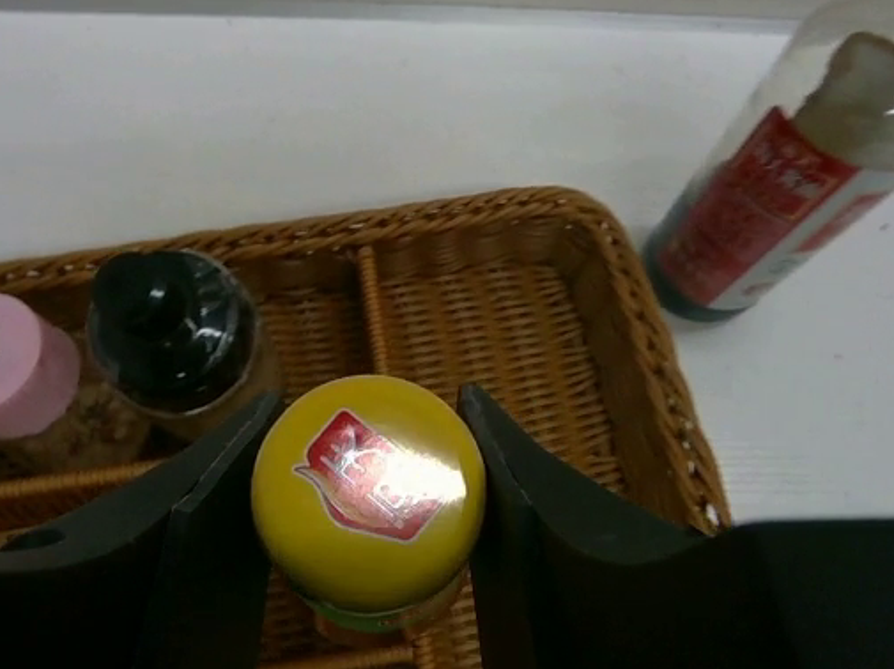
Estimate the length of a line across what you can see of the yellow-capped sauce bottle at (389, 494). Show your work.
True size ≈ 3.3 cm
Endpoints: (280, 568), (471, 439)
Apparent size = √((471 - 280)² + (568 - 439)²) = 230 px
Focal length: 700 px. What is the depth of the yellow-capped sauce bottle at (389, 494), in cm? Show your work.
Distance from the camera = focal length × true size / apparent size = 700 × 3.3 / 230 = 10.0 cm
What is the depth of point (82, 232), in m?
0.392
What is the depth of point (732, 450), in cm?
34.9
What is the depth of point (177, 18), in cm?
44.8
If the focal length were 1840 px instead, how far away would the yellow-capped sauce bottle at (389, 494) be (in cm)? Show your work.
Distance from the camera = focal length × true size / apparent size = 1840 × 3.3 / 230 = 26.4 cm
